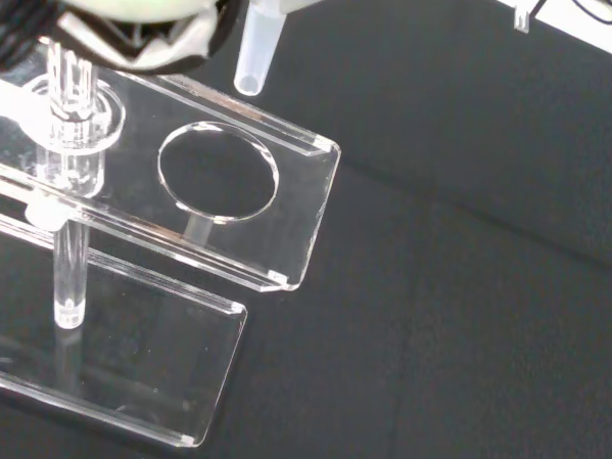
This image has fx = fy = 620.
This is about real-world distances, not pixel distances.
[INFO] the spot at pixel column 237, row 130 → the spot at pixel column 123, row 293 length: 19.2 centimetres
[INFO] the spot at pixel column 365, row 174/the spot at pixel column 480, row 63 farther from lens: The spot at pixel column 480, row 63
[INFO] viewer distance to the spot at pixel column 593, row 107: 68.6 centimetres
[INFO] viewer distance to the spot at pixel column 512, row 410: 44.5 centimetres
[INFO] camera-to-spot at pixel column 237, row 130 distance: 24.7 centimetres
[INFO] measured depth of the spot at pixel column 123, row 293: 39.7 centimetres
